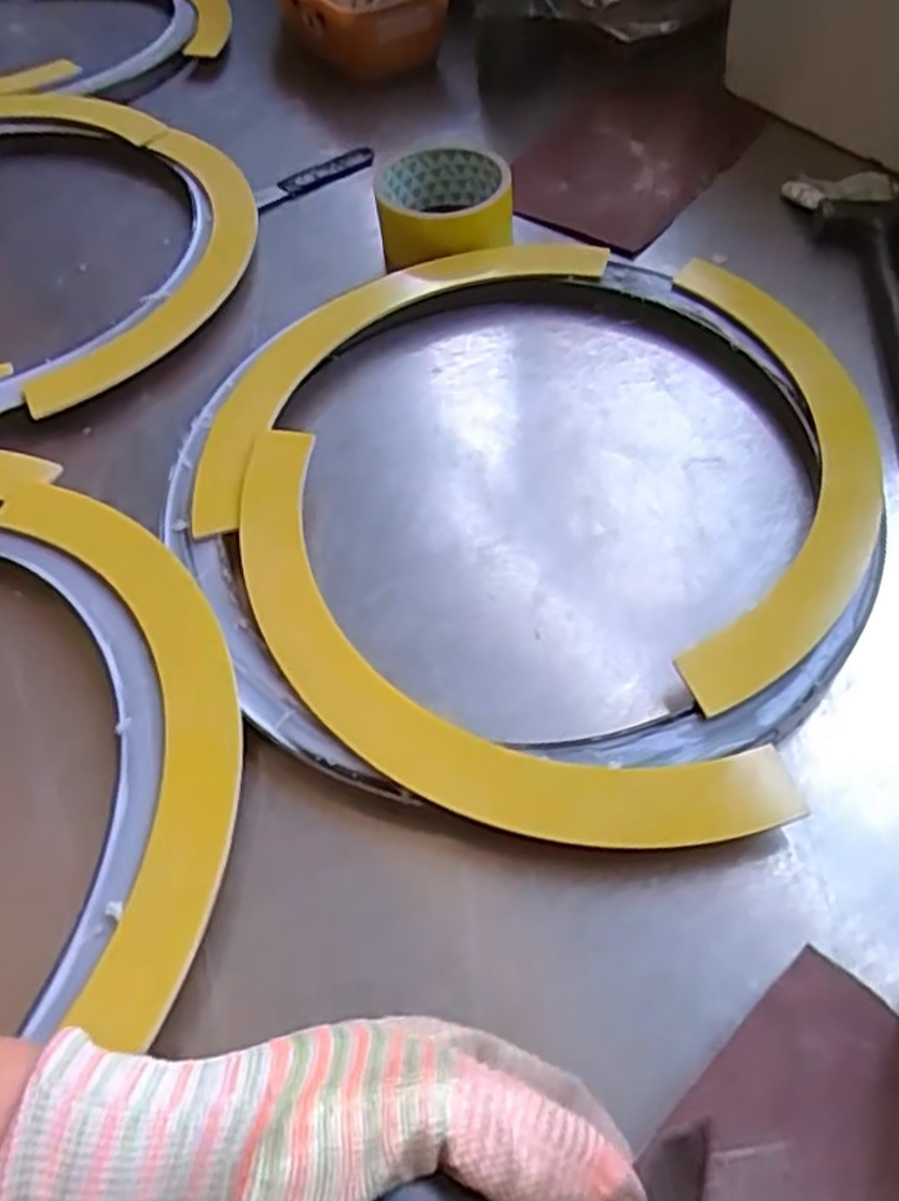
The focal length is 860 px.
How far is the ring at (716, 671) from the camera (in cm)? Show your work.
Opposite edges: (187, 534), (882, 534)
Actual size ≈ 34.1 cm
Size in the image = 882 - 187 = 695 px
Distance from the camera = focal length * actual size / size in the image = 860 * 34.1 / 695 = 42.2 cm
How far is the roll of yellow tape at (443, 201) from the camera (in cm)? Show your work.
Opposite edges: (375, 206), (513, 206)
Actual size ≈ 8.9 cm
Size in the image = 513 - 375 = 138 px
Distance from the camera = focal length * actual size / size in the image = 860 * 8.9 / 138 = 55.5 cm
